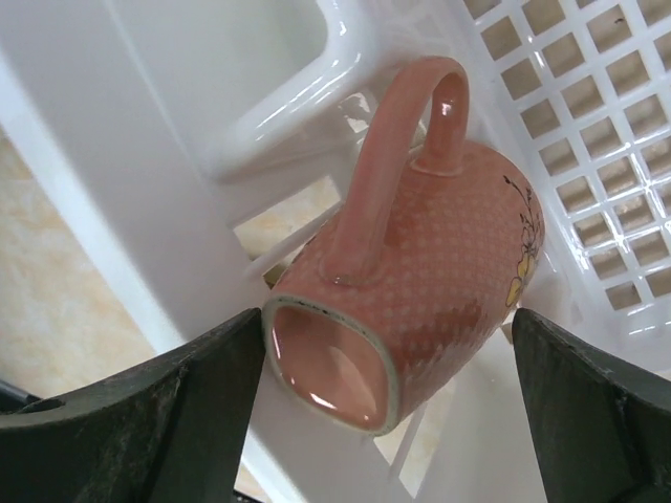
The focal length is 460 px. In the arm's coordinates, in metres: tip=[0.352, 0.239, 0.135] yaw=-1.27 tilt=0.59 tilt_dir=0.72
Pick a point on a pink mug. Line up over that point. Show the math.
Pink mug: pixel (395, 292)
Spot straight below the gripper: (388, 317)
Error right in the picture ≈ 0.006 m
Error up in the picture ≈ 0.016 m
Picture right, in the arm's axes = (cos(yaw), sin(yaw)) = (cos(-1.27), sin(-1.27)) = (0.296, -0.955)
Picture up, in the arm's axes = (-sin(yaw), cos(yaw)) = (0.955, 0.296)
Move = error right × picture right + error up × picture up = 0.006 × (0.296, -0.955) + 0.016 × (0.955, 0.296) = (0.017, -0.001) m
New position = tip + move = (0.352, 0.239) + (0.017, -0.001) = (0.369, 0.238) m
Distance to move = √(0.017² + (-0.001)²) = 0.017 m
Lined up to begin with (within 0.02 m)? 0.017 < 0.02, so yes
